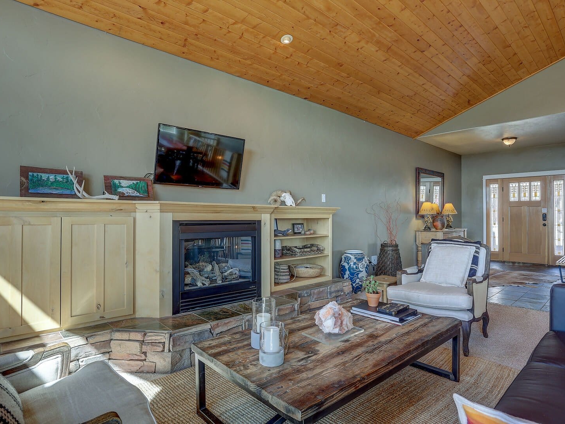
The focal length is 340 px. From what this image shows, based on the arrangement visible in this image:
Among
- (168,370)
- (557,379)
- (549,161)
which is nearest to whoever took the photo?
(557,379)

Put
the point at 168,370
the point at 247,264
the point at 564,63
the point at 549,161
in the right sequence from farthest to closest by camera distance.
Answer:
the point at 549,161, the point at 564,63, the point at 247,264, the point at 168,370

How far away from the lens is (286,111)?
4122mm

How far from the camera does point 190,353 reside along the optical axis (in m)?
2.49

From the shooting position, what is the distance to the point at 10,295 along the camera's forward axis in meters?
2.17

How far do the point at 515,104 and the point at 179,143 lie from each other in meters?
4.82

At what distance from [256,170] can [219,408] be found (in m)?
2.46

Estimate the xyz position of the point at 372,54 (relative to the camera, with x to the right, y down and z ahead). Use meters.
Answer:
(0.97, -1.70, 3.63)

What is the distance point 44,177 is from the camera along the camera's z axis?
251 cm

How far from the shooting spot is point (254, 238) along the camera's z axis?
3.33 meters

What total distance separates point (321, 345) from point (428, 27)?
3306 mm

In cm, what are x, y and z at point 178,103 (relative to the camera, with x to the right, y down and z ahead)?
(-98, -102, 323)

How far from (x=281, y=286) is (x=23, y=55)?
2.87 metres

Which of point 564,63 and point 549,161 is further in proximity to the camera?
point 549,161

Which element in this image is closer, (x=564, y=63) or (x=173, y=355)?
(x=173, y=355)

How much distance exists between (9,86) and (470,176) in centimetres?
817

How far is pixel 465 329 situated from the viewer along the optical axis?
2.61 metres

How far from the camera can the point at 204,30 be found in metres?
2.92

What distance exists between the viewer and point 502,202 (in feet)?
24.0

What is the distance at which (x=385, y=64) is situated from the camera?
3858 mm

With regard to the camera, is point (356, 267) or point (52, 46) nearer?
point (52, 46)

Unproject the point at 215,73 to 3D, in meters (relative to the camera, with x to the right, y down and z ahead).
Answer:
(-0.68, -1.41, 3.48)

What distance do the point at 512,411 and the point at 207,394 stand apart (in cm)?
162
